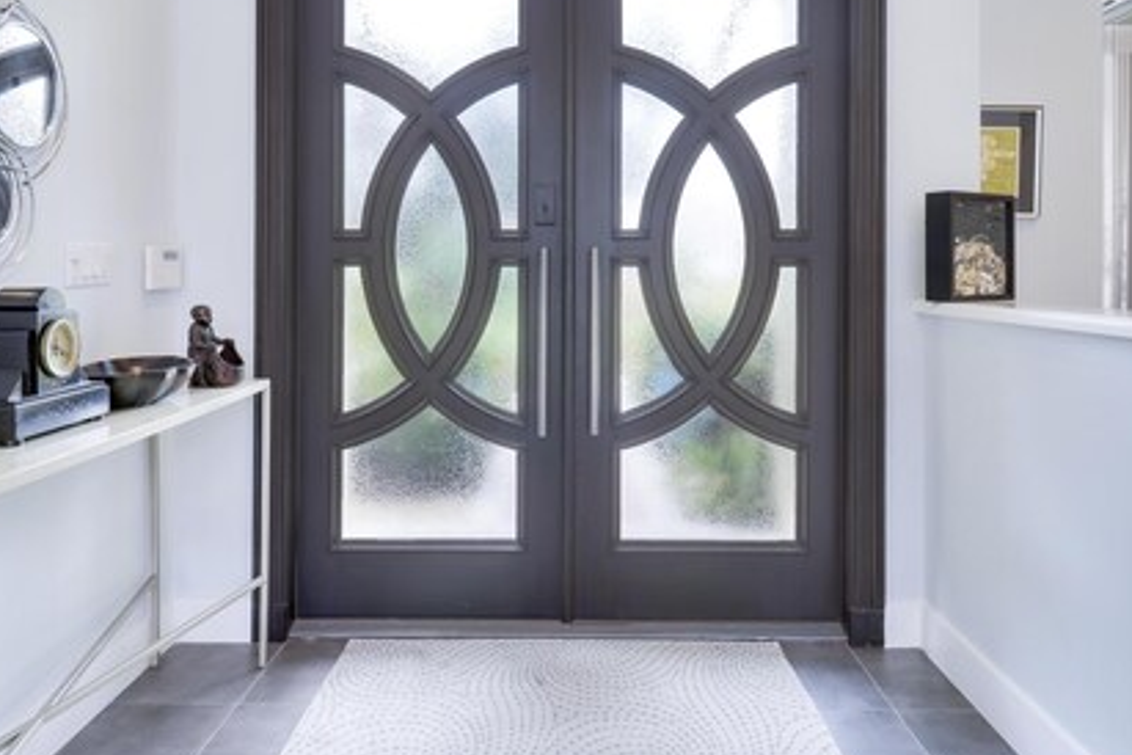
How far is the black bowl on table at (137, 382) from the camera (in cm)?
204.7
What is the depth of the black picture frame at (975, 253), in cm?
249.0
